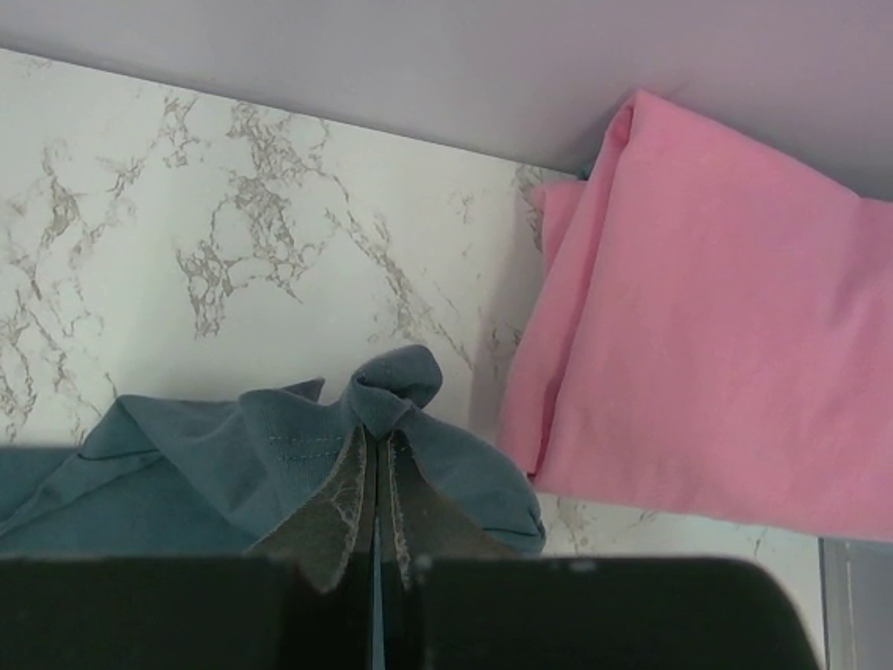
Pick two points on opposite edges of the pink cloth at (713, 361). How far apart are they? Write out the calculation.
Physical size ≈ 18.2 cm
Edges: (692, 511), (746, 139)
Apparent size = √((746 − 692)² + (511 − 139)²) = 376 px
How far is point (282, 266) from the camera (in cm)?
32.8
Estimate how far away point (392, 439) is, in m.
0.14
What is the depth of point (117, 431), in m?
0.29
